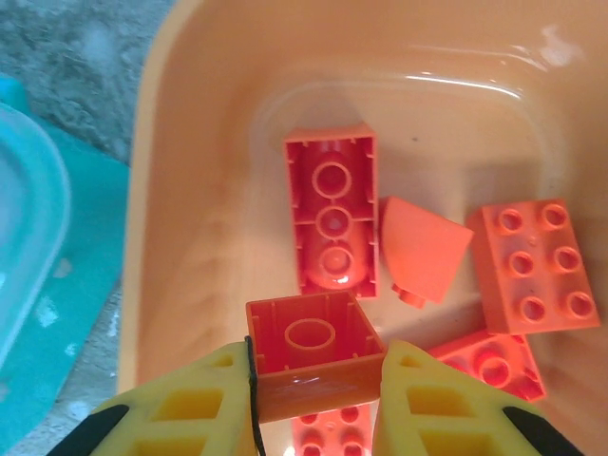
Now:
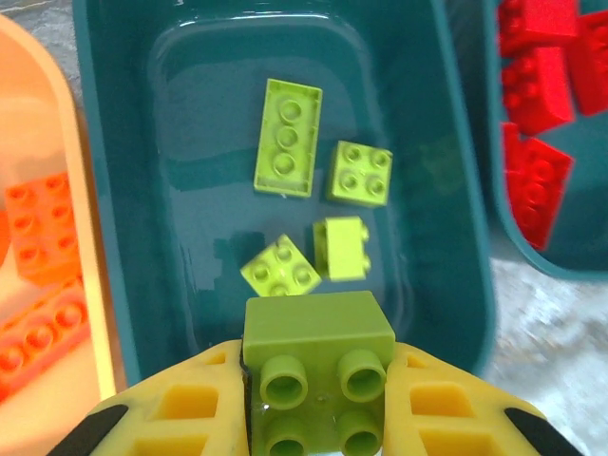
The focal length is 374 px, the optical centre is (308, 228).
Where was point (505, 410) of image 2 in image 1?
on the gripper
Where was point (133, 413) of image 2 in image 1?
on the gripper
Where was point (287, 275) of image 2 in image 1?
out of view
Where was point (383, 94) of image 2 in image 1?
out of view
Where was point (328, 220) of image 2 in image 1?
out of view
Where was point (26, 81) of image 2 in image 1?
[550, 68]
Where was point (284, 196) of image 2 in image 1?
out of view
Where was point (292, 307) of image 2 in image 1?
moved
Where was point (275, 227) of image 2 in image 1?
out of view
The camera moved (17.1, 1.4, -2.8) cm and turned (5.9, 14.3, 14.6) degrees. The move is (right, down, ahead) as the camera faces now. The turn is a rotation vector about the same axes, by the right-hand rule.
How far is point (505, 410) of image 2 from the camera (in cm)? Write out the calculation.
Same point in image 1: it moves with the camera, so can't triangulate
Depth ~ 6.0 cm
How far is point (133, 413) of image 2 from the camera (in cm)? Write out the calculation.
Same point in image 1: it moves with the camera, so can't triangulate
Depth ~ 6.0 cm
